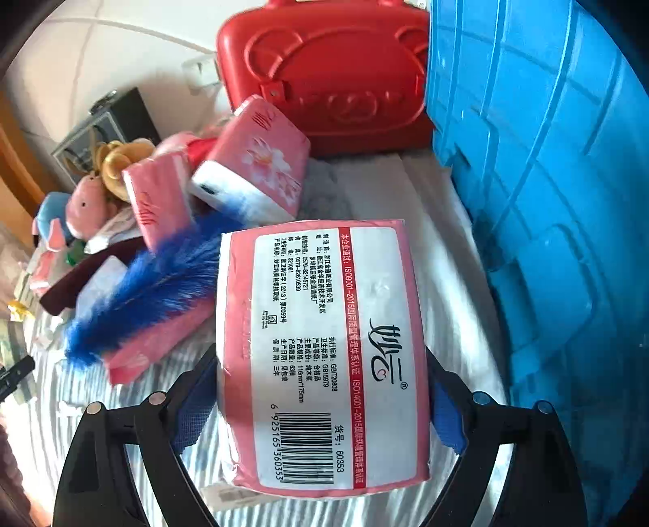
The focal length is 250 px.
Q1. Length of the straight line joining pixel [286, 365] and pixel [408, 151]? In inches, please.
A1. 13.6

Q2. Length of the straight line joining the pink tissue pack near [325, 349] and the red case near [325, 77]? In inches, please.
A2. 10.9

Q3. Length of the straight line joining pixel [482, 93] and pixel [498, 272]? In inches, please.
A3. 5.6

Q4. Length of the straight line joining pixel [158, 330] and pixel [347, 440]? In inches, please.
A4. 7.3

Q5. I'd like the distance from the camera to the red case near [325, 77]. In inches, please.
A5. 8.4

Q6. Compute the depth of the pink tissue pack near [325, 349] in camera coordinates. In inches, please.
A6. 3.6

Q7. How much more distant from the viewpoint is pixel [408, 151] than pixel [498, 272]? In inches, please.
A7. 5.7

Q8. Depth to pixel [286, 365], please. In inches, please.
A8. 3.5

